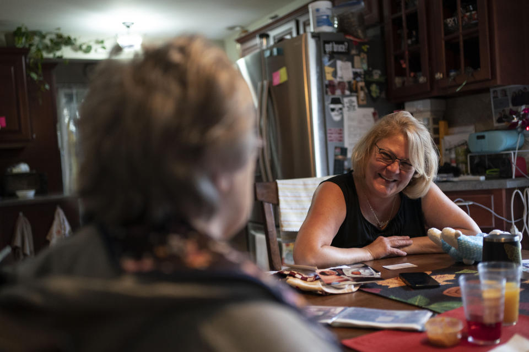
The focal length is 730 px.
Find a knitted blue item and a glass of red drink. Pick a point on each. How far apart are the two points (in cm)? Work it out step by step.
Knitted blue item: pixel (458, 244), depth ≈ 182.4 cm
Glass of red drink: pixel (483, 307), depth ≈ 131.0 cm
Gap in the image plane ≈ 11.3 cm
Depth gap = 182.4 − 131.0 = 51.4 cm
Distance = √(gap in the image plane² + depth gap²) = √(11.3² + 51.4²) = 52.6 cm
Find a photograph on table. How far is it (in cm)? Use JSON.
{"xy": [349, 274], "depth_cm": 173.8}
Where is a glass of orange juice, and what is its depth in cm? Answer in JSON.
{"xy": [509, 286], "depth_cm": 137.4}
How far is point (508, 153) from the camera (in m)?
3.158
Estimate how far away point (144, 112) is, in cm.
101.4
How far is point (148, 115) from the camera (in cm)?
101.2
